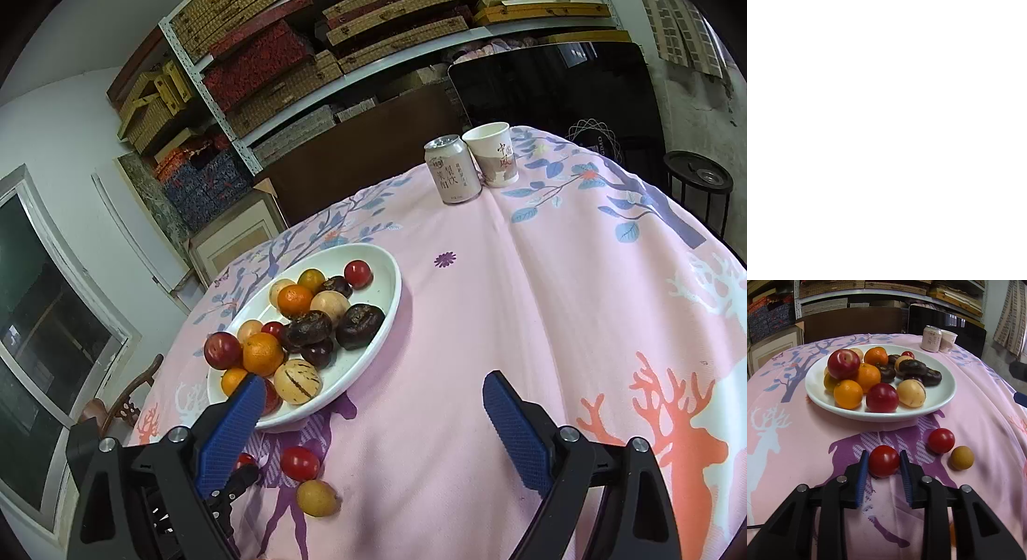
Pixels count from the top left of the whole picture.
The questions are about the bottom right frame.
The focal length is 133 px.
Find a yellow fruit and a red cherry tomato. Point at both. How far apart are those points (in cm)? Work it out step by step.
Yellow fruit: pixel (962, 457), depth ≈ 11.8 cm
Red cherry tomato: pixel (884, 461), depth ≈ 11.2 cm
Difference across the image ≈ 8.2 cm
Depth difference = 11.8 - 11.2 = 0.6 cm
Straight-line distance = √(difference across the image² + depth difference²) = √(8.2² + 0.6²) = 8.2 cm
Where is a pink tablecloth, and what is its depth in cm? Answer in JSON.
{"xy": [799, 435], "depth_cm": 14.7}
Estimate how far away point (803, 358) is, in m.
0.309
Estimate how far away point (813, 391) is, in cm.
16.1
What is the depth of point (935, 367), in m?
0.242
